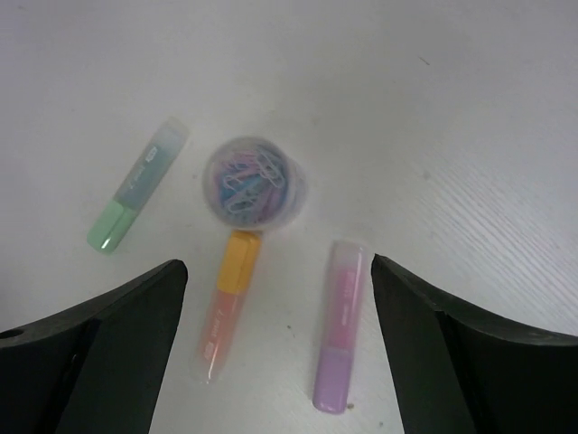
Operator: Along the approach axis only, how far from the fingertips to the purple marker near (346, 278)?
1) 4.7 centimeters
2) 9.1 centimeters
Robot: 1
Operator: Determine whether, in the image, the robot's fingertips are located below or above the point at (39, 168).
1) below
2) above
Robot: 1
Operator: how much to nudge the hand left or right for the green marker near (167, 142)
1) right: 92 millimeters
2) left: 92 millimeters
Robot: 2
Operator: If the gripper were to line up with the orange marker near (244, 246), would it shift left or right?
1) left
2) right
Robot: 1
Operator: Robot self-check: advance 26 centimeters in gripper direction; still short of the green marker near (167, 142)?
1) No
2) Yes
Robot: 1
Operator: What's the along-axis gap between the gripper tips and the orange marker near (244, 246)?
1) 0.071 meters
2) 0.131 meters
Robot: 1
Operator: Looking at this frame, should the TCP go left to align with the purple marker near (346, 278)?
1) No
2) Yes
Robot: 1
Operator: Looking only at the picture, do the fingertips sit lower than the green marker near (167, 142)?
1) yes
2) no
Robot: 1
